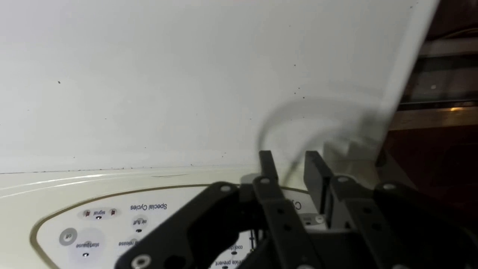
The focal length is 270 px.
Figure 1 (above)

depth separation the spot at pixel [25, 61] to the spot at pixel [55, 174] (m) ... 0.078
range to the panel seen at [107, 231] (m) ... 0.302
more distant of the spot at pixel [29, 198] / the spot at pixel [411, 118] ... spot at pixel [411, 118]
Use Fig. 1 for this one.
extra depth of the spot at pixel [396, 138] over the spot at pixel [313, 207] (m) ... 1.046
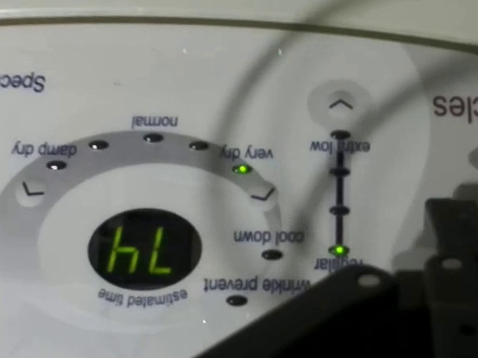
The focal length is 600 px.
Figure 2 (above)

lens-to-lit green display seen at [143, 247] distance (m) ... 0.192
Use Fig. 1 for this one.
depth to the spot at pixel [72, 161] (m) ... 0.330
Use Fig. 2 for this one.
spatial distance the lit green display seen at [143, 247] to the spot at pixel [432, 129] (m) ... 0.098
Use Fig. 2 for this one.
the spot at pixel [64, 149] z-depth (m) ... 0.202
